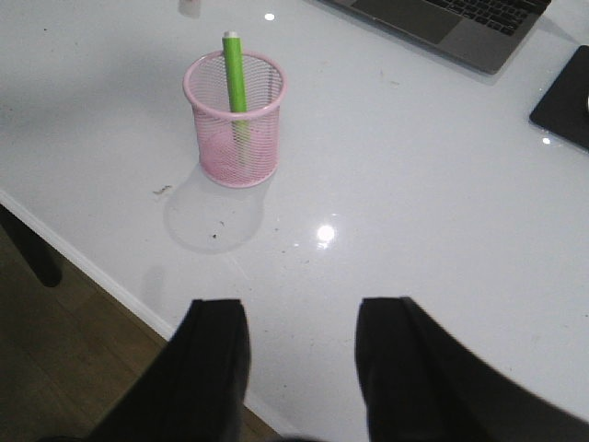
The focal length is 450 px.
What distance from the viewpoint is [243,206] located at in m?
0.439

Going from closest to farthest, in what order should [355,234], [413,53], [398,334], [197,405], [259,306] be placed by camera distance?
1. [197,405]
2. [398,334]
3. [259,306]
4. [355,234]
5. [413,53]

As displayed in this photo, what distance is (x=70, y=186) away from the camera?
1.445 ft

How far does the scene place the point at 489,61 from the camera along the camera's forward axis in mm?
585

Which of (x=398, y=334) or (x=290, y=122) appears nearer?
(x=398, y=334)

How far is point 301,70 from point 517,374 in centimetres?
40.2

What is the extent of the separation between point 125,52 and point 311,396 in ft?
1.506

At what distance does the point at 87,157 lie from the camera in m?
0.463

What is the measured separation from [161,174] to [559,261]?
0.389 m

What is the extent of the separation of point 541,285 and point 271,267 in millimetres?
242

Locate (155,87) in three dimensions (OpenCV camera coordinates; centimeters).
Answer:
(-15.8, -14.2, 53.0)

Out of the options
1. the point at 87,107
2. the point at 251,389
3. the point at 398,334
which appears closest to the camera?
the point at 398,334

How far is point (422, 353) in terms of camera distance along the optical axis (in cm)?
9.1

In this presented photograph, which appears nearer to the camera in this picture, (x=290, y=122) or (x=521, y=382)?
(x=521, y=382)

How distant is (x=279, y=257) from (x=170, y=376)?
0.324m

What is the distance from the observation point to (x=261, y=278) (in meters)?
0.395

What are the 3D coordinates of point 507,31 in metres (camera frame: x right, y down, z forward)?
(0.296, -0.244, 0.626)

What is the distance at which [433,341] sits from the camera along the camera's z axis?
9.2 centimetres

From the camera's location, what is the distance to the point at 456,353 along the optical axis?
8.8cm

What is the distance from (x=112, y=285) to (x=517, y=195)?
1.309 ft

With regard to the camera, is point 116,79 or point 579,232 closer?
point 579,232

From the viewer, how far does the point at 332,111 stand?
1.722ft

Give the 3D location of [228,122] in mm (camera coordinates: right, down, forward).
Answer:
(-52, -73, 375)
